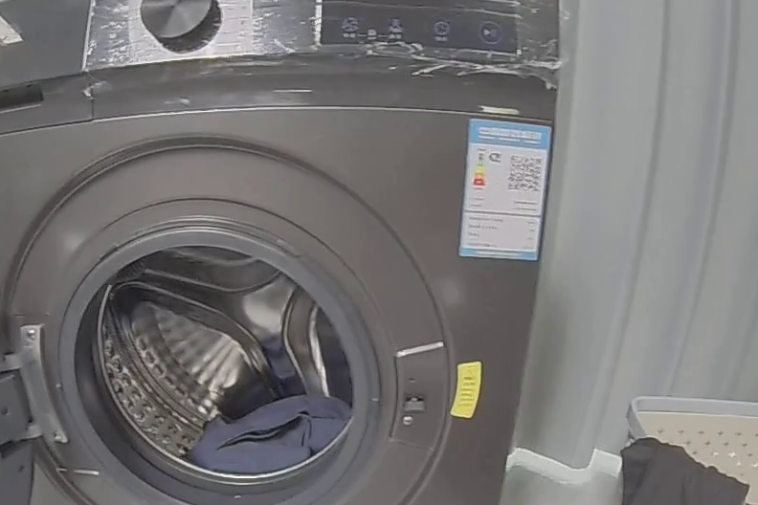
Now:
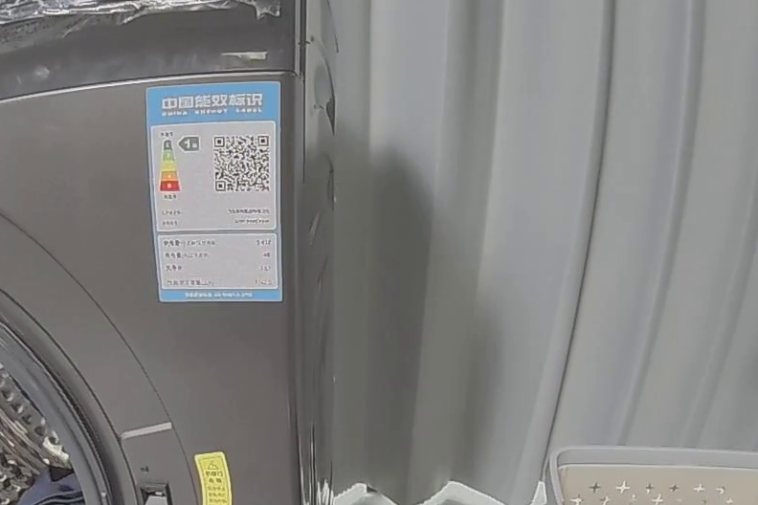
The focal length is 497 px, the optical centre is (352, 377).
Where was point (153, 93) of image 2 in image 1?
[475, 122]
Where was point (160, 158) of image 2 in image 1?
[475, 163]
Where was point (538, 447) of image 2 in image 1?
[596, 414]
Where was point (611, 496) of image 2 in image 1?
[673, 440]
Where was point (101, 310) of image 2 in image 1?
[411, 260]
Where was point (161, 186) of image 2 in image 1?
[473, 181]
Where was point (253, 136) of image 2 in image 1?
[532, 158]
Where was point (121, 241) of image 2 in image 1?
[438, 214]
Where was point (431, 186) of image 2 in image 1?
hidden
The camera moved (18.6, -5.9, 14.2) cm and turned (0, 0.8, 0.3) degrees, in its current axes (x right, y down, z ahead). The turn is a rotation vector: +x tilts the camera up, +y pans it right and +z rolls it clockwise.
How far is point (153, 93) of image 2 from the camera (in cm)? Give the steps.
Same point in image 1: (475, 122)
Lens distortion: too large to triangulate
Depth by eye ≈ 21.3 cm
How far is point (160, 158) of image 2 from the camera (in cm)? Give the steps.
Same point in image 1: (475, 163)
Lens distortion: too large to triangulate
Depth by eye ≈ 22.7 cm
